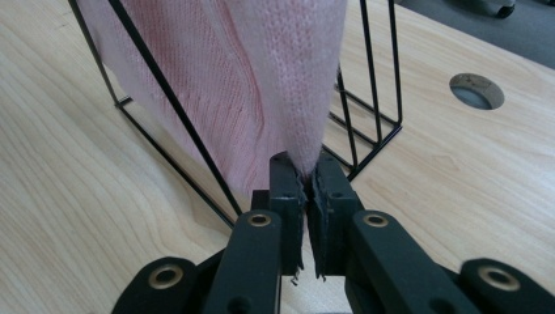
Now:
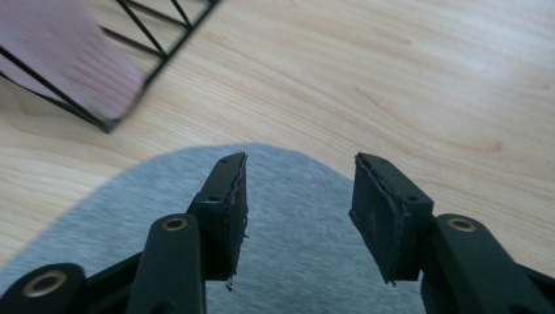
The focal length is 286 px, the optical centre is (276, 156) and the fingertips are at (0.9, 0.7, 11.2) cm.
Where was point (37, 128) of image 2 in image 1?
[202, 240]
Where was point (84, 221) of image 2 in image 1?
out of view
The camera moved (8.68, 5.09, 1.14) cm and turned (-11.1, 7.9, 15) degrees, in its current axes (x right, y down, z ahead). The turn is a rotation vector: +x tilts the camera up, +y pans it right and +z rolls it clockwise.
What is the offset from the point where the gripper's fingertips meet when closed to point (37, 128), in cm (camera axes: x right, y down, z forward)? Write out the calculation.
Match in image 1: (202, 240)
Lens distortion: small
Without the rotation = (202, 240) rotated by (11.1, -7.9, -15) degrees = (180, 206)
Parallax in x = 180 - 37 = 143 px
Pixels from centre = 180 - 276 = -96 px
Depth = (focal length * move right - pixels from centre * move ahead) / parallax = (286 * 8.68 - (-96) * 1.14) / 143 = (2482.48 - (-109.44)) / 143 = 2591.92 / 143 = 18.1 cm
Right of the camera ~ -15.4 cm
Down from the camera ~ -1.8 cm
Offset = (right, down, depth) - fingertips = (-15.4, -1.8, 18.1) - (0.9, 0.7, 11.2) = (-16.3, -2.5, 6.9) cm
Would closing now pinch that exact spot? no
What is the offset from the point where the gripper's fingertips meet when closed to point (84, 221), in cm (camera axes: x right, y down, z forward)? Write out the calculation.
Match in image 1: out of view, so can't triangulate
Estimated depth ~ 14.9 cm
Right of the camera ~ -10.2 cm
Down from the camera ~ 3.4 cm
Offset = (right, down, depth) - fingertips = (-10.2, 3.4, 14.9) - (0.9, 0.7, 11.2) = (-11.1, 2.7, 3.7) cm
Would closing now pinch that exact spot? no
